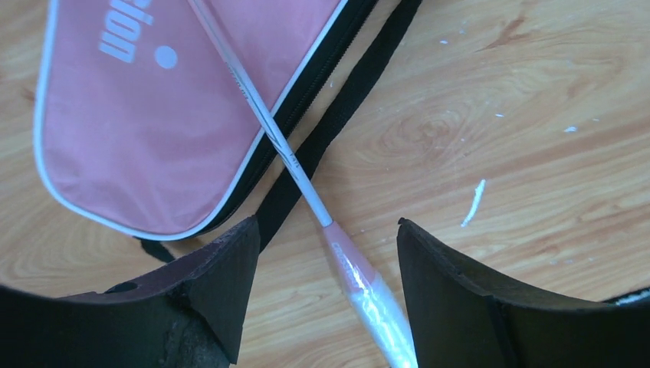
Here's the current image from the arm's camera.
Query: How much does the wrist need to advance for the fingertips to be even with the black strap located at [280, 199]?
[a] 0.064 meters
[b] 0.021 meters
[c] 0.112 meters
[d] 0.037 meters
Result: d
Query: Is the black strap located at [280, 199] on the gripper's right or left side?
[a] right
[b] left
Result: b
